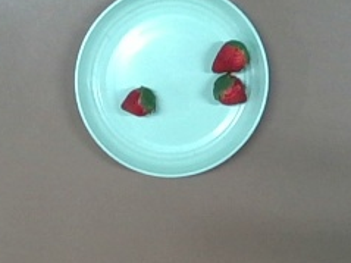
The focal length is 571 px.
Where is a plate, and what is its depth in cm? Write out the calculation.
Location: (163, 33)
Edges: (75, 80), (270, 80)
Apparent size = 270 - 75 = 195 px
Physical size ~ 20.0 cm
Depth = focal length * physical size / apparent size = 571 * 20.0 / 195 = 58.6 cm
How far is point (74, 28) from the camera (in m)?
0.61
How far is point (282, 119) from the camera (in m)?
0.61
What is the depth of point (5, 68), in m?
0.62
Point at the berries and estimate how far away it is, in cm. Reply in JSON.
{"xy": [140, 100], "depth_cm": 58.0}
